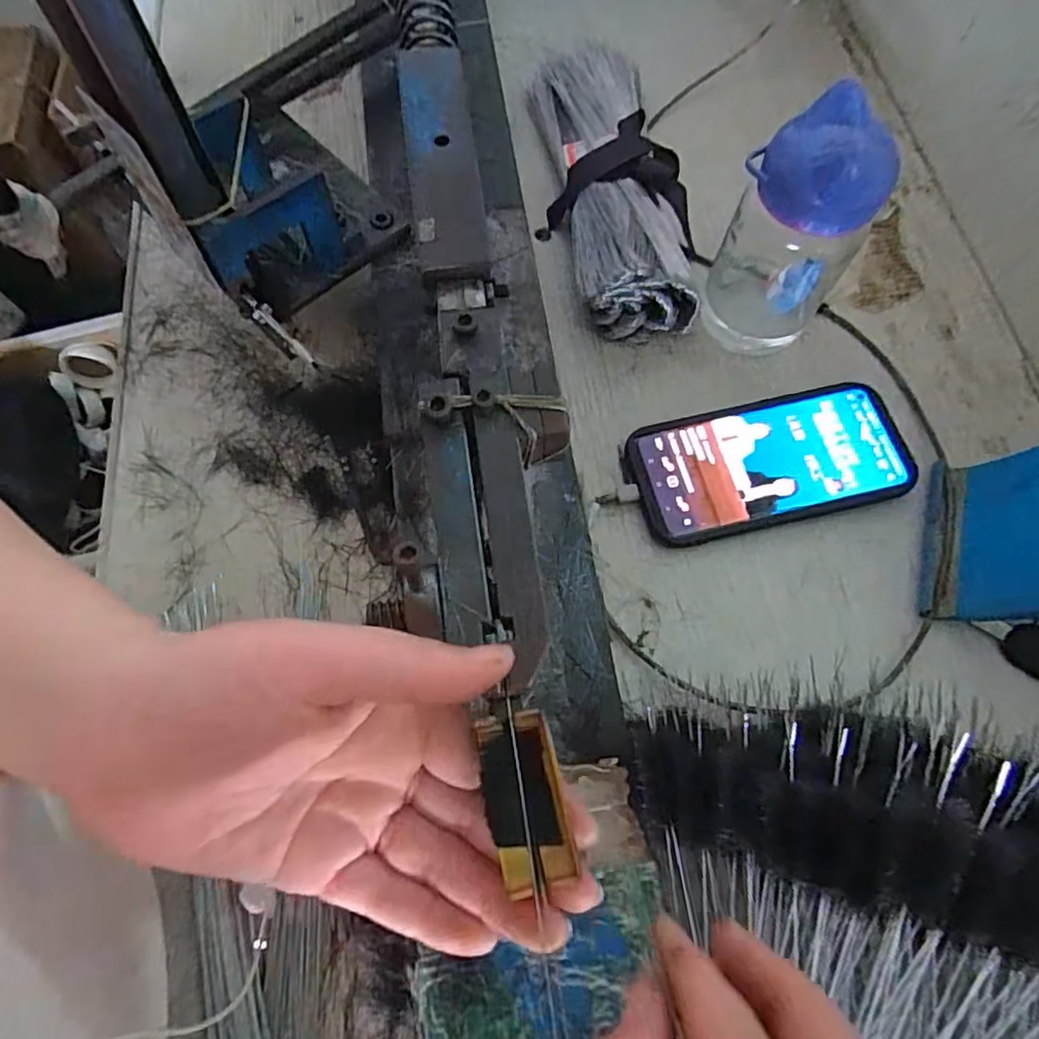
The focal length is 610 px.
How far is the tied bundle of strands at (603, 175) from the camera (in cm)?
43.6
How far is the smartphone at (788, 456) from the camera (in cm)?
37.8
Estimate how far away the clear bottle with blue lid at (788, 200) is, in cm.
35.3
